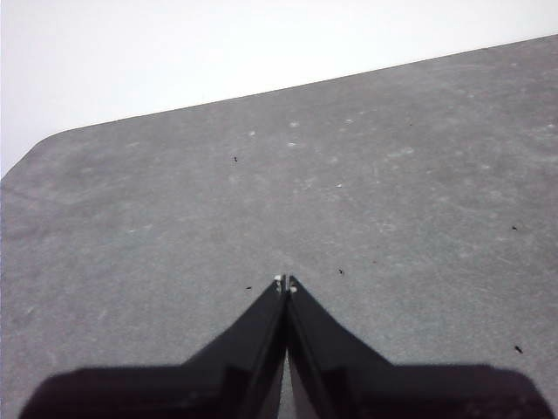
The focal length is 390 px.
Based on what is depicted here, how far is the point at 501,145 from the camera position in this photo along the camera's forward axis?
0.445 meters

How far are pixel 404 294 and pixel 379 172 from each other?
184mm

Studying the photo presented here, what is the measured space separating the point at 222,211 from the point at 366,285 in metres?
0.183

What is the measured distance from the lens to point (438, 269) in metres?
0.300

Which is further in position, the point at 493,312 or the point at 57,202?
the point at 57,202

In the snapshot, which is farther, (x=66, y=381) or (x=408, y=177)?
(x=408, y=177)

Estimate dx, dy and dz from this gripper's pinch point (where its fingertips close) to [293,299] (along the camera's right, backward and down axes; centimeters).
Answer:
(0.2, 2.2, -0.2)

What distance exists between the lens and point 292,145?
1.752 ft

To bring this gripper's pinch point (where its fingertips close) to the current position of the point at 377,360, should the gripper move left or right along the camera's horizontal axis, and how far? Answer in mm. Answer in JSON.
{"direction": "right", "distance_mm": 19}

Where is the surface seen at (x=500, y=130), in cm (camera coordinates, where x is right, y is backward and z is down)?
(25.9, -47.8, -9.6)

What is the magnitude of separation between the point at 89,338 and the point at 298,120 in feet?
1.388

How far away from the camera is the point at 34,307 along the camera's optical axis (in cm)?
33.3

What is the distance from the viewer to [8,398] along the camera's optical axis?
0.260 metres

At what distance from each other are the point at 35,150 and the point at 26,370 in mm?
516

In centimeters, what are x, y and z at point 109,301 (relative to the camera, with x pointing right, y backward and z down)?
(-14.4, -32.5, 7.5)

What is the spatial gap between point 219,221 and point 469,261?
0.232 metres

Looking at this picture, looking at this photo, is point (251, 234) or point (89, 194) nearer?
point (251, 234)

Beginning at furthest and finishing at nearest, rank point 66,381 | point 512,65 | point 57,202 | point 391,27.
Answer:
point 391,27 → point 512,65 → point 57,202 → point 66,381

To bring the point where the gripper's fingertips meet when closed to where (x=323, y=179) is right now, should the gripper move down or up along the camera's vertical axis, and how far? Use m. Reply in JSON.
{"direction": "up", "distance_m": 0.061}

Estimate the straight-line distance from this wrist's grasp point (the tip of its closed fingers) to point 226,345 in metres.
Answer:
0.048

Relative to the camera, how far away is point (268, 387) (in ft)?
0.318

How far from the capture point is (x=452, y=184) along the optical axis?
1.292ft

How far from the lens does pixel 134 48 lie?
2.273 ft

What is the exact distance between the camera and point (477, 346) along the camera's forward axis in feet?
0.791

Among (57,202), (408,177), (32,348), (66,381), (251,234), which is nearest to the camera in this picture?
(66,381)

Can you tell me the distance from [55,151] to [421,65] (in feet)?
2.195

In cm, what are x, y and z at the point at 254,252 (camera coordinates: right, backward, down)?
(-2.8, -35.1, 3.8)
